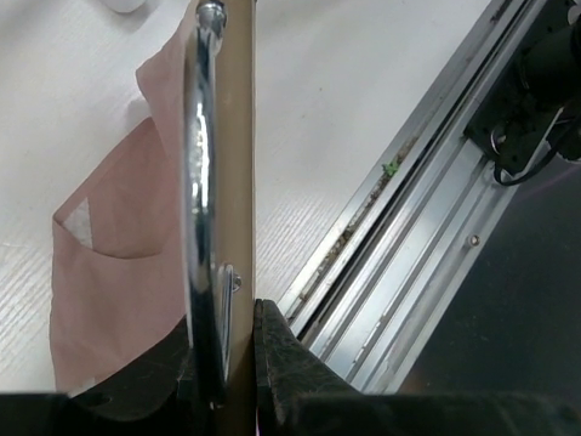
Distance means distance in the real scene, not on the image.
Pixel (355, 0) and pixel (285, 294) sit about 0.268 m from each other.
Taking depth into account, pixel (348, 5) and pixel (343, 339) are 0.291 m apart.
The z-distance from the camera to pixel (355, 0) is 0.441 m.
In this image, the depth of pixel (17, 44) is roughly 0.330 m.
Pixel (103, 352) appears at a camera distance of 0.315 m.
